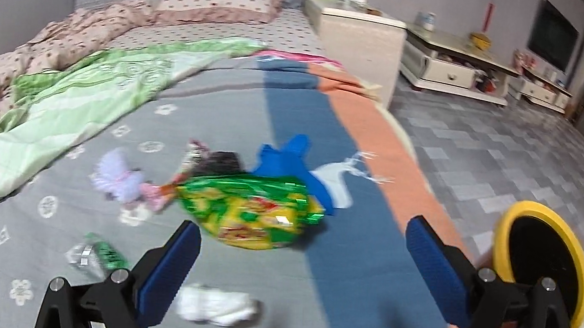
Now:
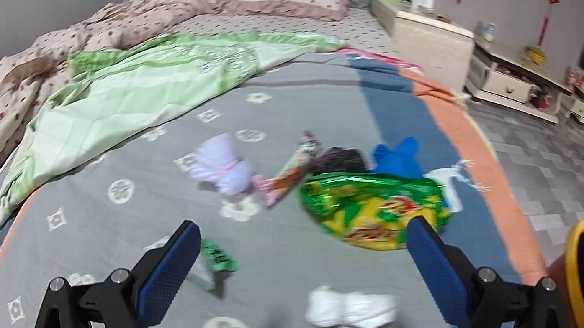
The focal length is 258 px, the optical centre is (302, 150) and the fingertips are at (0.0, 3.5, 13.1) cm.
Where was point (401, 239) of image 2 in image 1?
[275, 238]
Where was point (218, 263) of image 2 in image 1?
[111, 262]
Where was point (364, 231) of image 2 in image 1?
[232, 231]
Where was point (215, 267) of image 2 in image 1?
[107, 266]
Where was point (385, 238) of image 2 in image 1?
[256, 237]
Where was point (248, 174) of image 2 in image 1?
[138, 183]
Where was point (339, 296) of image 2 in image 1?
[201, 292]
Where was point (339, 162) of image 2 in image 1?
[213, 166]
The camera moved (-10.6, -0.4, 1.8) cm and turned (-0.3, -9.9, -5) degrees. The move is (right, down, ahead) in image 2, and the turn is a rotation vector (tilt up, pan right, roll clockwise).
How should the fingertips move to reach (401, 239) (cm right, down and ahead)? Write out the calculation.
In image 1: (275, 238)
Lens distortion: too large to triangulate
Estimated depth ≈ 27.0 cm
Right of the camera ≈ 11.4 cm
Down from the camera ≈ 10.3 cm
From the fingertips = (right, down, depth) - fingertips = (11.4, 10.3, 27.0) - (0.0, 3.5, 13.1) = (11.4, 6.8, 13.9) cm
If I closed now, would that point be between the fingertips? no
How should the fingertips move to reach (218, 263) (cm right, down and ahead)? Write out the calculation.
In image 1: (111, 262)
Lens distortion: too large to triangulate
Estimated depth ≈ 23.1 cm
Right of the camera ≈ -8.4 cm
Down from the camera ≈ 11.3 cm
From the fingertips = (right, down, depth) - fingertips = (-8.4, 11.3, 23.1) - (0.0, 3.5, 13.1) = (-8.4, 7.8, 10.0) cm
If I closed now, would that point be between the fingertips? no
